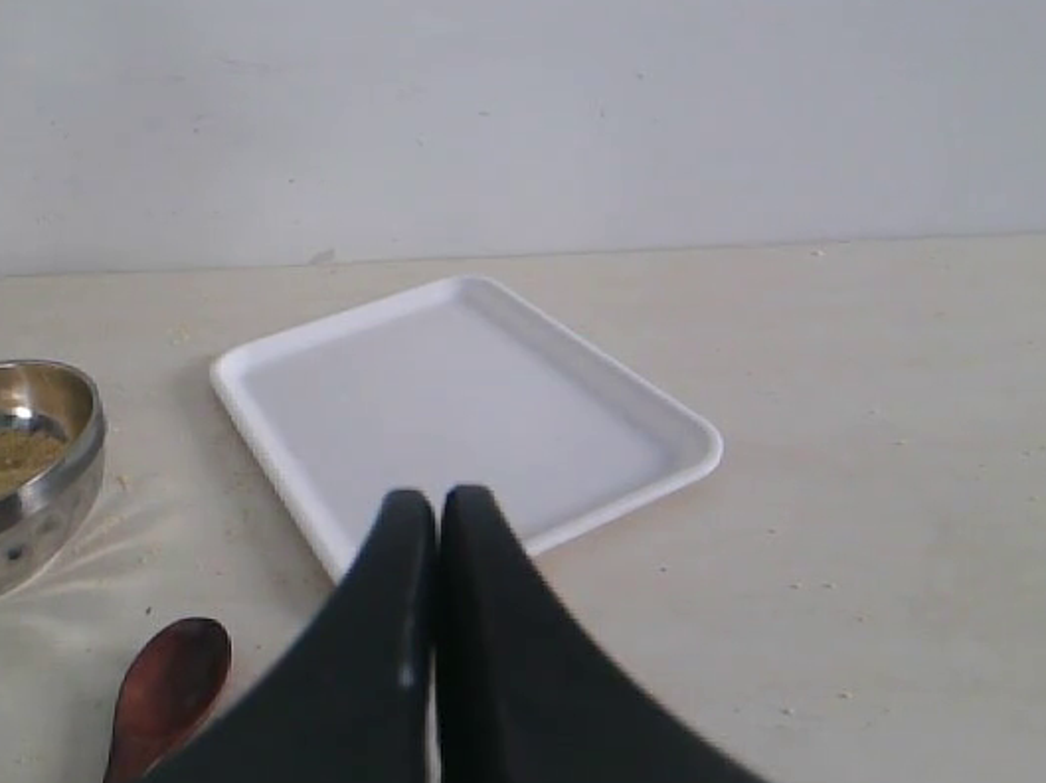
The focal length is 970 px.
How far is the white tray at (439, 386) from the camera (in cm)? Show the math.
Real span ≈ 19.7 cm
Opposite edges: (276, 486), (629, 370)
Apparent span = √((629 − 276)² + (486 − 370)²) = 372 px
Distance from the camera = focal length × real span / apparent span = 970 × 19.7 / 372 = 51.4 cm
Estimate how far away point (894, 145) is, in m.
0.618
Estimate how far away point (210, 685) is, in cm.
37.1
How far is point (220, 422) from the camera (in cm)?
54.6
